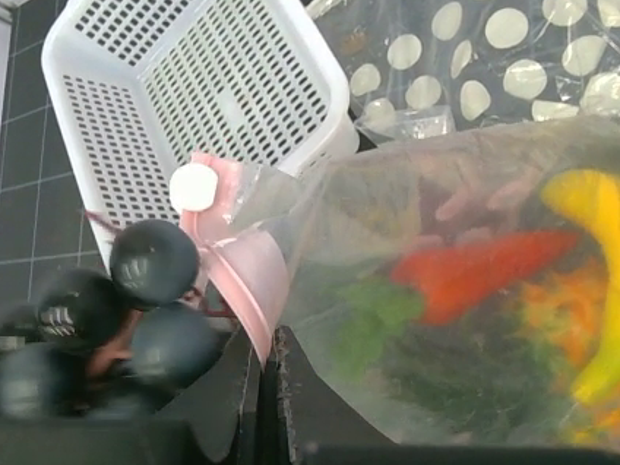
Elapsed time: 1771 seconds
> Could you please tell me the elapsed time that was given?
1771 seconds
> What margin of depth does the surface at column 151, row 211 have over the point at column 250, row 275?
424 millimetres
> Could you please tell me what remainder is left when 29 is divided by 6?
The remainder is 5.
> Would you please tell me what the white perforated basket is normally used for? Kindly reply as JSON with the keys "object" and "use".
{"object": "white perforated basket", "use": "holding, carrying or draining items"}
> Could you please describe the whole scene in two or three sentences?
A white plastic basket with a perforated pattern sits on a dark tiled surface, next to some clear plastic with white dots. In front of it is a translucent bag with red, yellow, orange and green shapes showing on or through it, and a pink piece with a round white part at its edge. Several dark, shiny round objects are at the lower left, close to the camera.
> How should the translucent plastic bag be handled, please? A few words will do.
Gently, to avoid tearing it.
